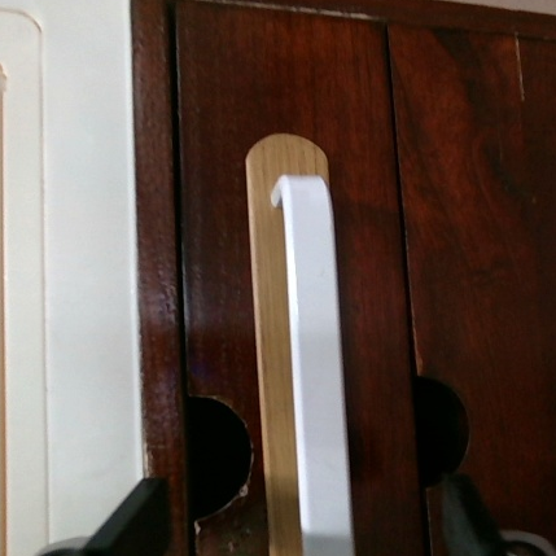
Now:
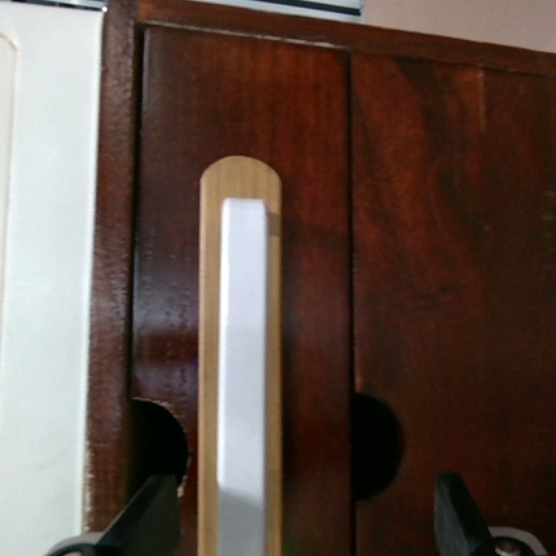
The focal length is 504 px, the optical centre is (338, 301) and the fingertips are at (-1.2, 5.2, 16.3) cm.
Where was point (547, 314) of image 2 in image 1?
out of view
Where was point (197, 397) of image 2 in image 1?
[257, 389]
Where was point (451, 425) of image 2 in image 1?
[513, 404]
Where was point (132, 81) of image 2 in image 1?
[166, 58]
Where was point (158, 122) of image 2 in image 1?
[196, 101]
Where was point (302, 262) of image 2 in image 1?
[354, 243]
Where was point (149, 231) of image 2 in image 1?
[195, 217]
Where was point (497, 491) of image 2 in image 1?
out of view
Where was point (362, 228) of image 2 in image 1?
[411, 205]
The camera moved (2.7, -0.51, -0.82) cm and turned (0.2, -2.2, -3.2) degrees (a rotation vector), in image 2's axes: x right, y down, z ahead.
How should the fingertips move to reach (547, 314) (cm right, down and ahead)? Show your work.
In image 1: out of view, so can't triangulate
Estimated depth ≈ 20.6 cm
Right of the camera = (x − centre x) × depth / focal length = (547 − 338) × 20.6 / 504 = 8.5 cm
Down from the camera = (y − centre y) × depth / focal length = (314 − 301) × 20.6 / 504 = 0.5 cm
Offset = (right, down, depth) − fingertips = (8.5, 0.5, 20.6) − (-1.2, 5.2, 16.3) = (9.7, -4.7, 4.3) cm
Between the fingers? no
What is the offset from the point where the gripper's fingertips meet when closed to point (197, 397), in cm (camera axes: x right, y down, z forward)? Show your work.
In image 1: (257, 389)
Lens distortion: small
With the camera's turn undone = (257, 389) rotated by (-0.2, 2.2, 3.2) degrees = (272, 386)
Parallax in x = 272 − 197 = 75 px
Pixels from centre = 272 − 338 = -66 px
Depth = (focal length × move right − pixels from centre × move ahead) / parallax = (504 × 2.7 − (-66) × (-0.82)) / 75 = (1360.8 − 54.12) / 75 = 1306.68 / 75 = 17.4 cm
Right of the camera = (x − centre x) × depth / focal length = (197 − 338) × 17.4 / 504 = -4.9 cm
Down from the camera = (y − centre y) × depth / focal length = (397 − 301) × 17.4 / 504 = 3.3 cm
Offset = (right, down, depth) − fingertips = (-4.9, 3.3, 17.4) − (-1.2, 5.2, 16.3) = (-3.7, -1.9, 1.1) cm
Between the fingers? maybe
